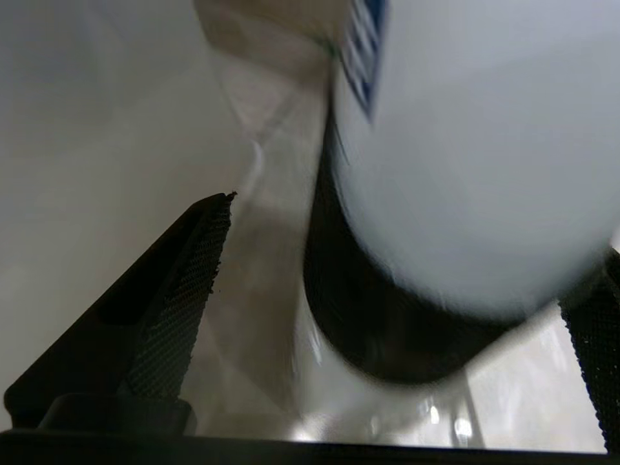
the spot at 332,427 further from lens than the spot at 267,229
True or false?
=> False
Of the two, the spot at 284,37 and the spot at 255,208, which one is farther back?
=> spot at 284,37
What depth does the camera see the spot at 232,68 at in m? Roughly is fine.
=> 0.38
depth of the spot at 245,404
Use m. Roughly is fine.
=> 0.24
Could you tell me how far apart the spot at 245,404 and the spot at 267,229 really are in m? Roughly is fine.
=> 0.12
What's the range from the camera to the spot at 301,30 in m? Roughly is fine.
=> 0.41
